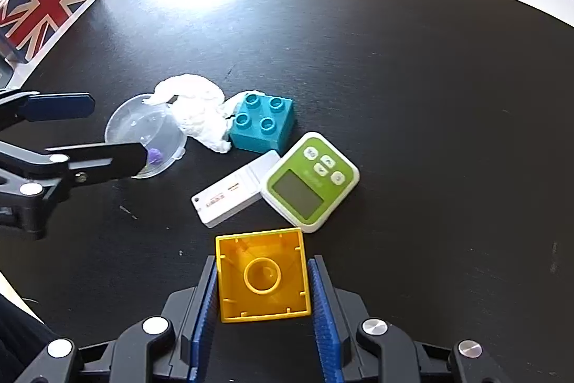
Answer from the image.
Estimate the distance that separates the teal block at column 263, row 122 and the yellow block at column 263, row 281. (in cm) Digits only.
10.1
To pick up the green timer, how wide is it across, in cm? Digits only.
4.7
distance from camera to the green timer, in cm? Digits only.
17.2
